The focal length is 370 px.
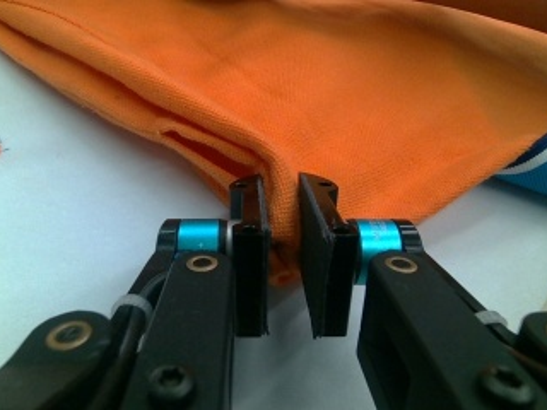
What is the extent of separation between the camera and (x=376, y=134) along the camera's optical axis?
0.145 m

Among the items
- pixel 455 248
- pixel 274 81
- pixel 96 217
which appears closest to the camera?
pixel 96 217

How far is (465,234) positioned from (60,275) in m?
0.130

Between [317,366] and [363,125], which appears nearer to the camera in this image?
[317,366]

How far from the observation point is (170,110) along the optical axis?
0.108 meters

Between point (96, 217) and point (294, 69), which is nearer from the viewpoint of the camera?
point (96, 217)

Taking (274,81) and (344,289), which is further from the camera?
(274,81)

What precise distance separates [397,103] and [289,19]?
0.226 ft

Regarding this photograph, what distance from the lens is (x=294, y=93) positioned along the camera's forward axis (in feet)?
0.499

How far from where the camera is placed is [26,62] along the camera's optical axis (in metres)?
0.136

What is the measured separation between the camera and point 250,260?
78 millimetres

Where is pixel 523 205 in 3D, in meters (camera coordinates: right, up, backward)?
(0.098, 0.000, -0.152)

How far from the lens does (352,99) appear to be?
160 mm

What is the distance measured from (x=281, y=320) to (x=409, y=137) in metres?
0.091

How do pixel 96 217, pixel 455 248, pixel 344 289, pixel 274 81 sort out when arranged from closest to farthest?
pixel 344 289, pixel 96 217, pixel 455 248, pixel 274 81

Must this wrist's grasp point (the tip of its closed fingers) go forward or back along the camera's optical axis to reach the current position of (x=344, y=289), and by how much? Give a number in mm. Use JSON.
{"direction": "back", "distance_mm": 34}

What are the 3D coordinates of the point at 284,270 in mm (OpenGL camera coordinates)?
(3, -17, -95)

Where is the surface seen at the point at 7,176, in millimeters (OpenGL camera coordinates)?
(-83, 9, -109)

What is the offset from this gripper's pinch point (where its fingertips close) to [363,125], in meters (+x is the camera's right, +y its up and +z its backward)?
(0.033, 0.033, -0.036)

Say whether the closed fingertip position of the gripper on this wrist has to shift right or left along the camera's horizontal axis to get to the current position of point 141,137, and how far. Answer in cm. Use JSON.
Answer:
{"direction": "left", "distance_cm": 4.8}

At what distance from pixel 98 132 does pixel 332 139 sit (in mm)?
84

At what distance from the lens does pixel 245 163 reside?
104 millimetres

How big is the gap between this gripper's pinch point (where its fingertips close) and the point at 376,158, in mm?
44

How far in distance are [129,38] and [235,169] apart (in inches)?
3.72

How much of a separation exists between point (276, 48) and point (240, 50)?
0.056 feet

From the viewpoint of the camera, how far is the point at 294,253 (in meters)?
0.096

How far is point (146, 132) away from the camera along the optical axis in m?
0.115
